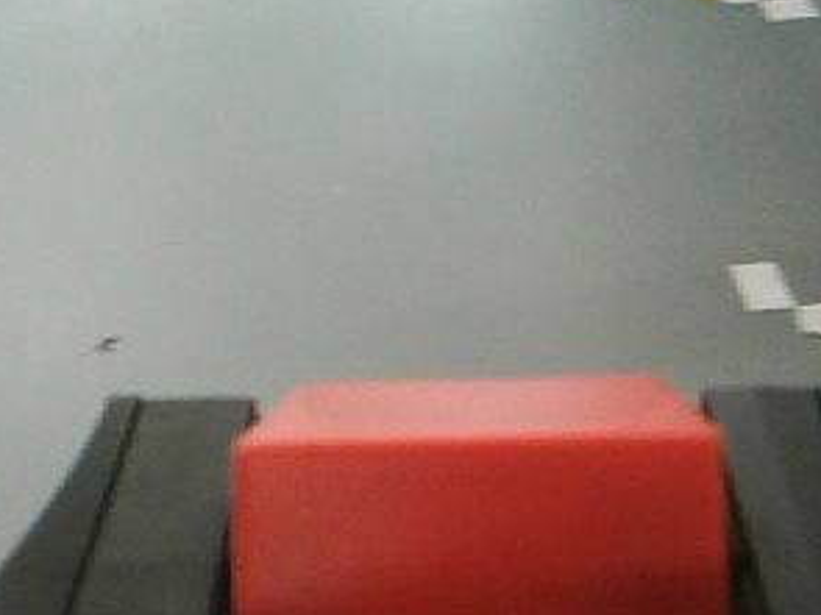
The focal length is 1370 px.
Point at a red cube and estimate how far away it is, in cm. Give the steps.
Position in the image: (482, 560)
Edge pixels: (235, 599), (727, 599)
Span in the image = 727 - 235 = 492 px
Physical span ≈ 3.4 cm
Distance from the camera = focal length · physical span / span in the image = 1370 · 3.4 / 492 = 9.5 cm
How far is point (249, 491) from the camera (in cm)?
9.5
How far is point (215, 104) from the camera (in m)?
1.715
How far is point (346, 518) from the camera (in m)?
0.094
